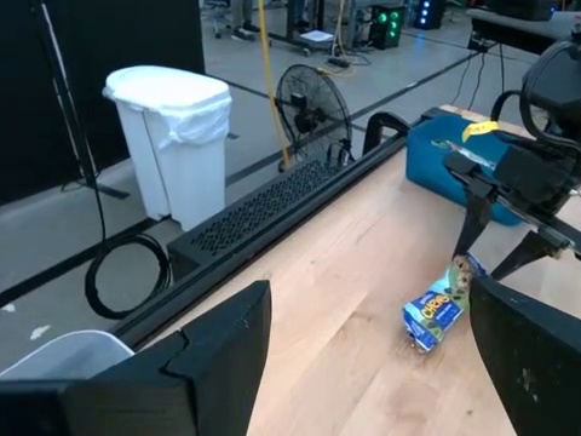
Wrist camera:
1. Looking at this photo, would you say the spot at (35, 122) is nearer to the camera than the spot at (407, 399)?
no
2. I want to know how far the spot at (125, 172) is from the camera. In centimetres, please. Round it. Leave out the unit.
220
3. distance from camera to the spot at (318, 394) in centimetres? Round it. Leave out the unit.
29
